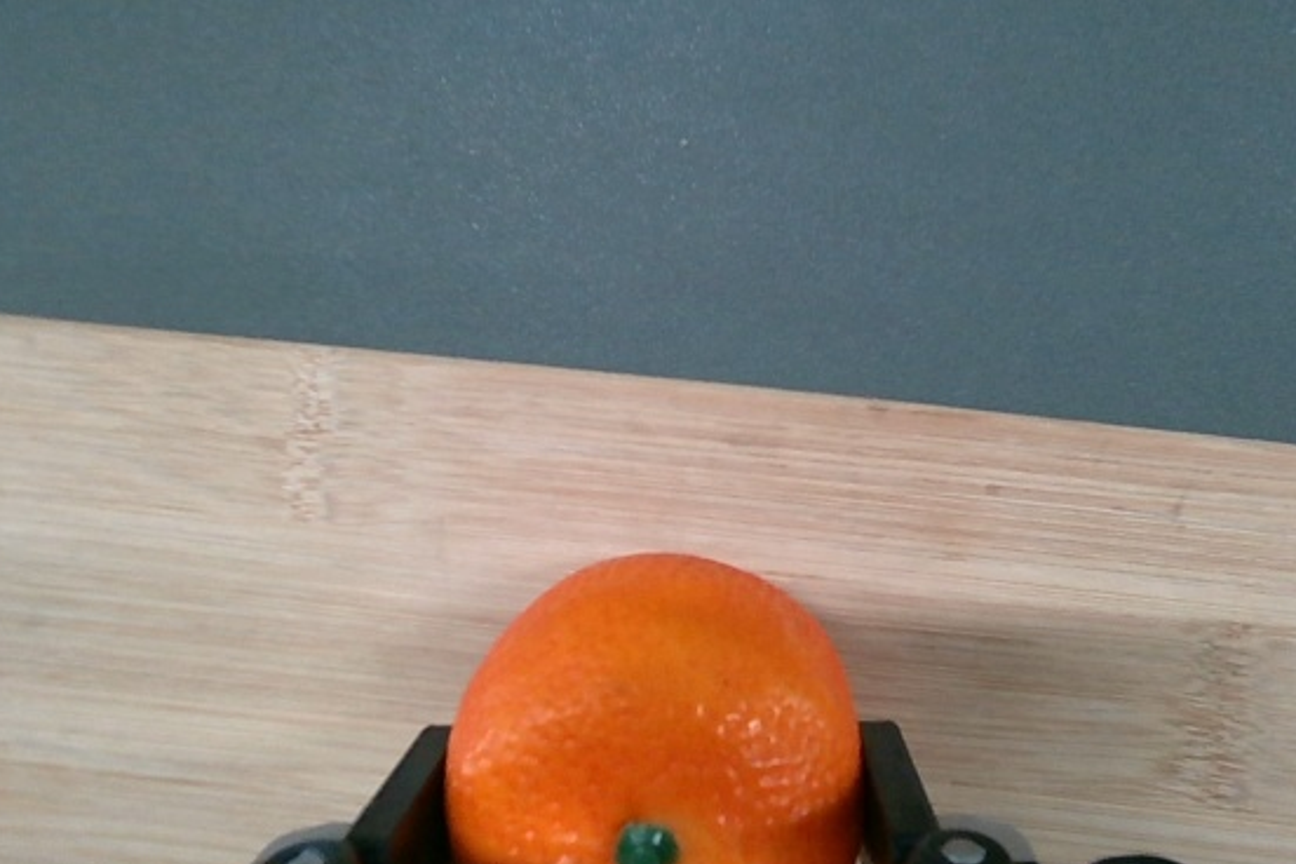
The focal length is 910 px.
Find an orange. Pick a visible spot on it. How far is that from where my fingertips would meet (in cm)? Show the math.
Where the fingertips would meet: at (663, 802), depth ≈ 16.4 cm
Orange: at (653, 747), depth ≈ 12.2 cm
Ahead = object depth - fingertip depth = 12.2 - 16.4 = -4.2 cm
Right of the fingertips ≈ 0.1 cm
Down from the fingertips ≈ -2.3 cm
Straight-line distance = √(ahead² + right² + down²) = √((-4.2)² + 0.1² + (-2.3)²) = 4.8 cm
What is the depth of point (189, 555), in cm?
18.5
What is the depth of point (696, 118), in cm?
18.8
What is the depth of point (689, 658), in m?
0.129
